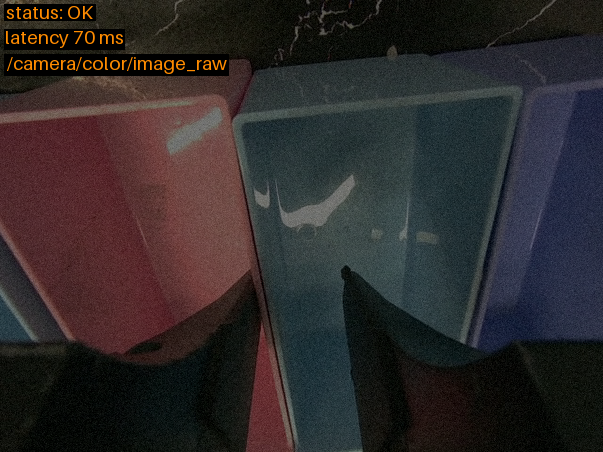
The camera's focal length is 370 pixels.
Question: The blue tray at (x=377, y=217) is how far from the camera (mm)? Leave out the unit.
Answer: 191

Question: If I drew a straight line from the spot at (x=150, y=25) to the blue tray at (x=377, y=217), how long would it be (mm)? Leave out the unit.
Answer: 131

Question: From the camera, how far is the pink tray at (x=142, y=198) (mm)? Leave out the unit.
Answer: 177

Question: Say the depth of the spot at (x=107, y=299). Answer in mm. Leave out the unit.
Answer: 154

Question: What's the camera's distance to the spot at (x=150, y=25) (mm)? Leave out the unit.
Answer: 142

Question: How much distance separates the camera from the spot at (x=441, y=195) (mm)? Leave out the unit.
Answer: 147

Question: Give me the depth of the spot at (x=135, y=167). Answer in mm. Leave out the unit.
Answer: 169

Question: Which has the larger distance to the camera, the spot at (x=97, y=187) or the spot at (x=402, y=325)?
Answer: spot at (x=97, y=187)

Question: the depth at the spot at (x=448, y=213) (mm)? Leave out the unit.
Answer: 142

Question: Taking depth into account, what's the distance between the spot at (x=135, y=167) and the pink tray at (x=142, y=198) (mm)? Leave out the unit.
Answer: 16

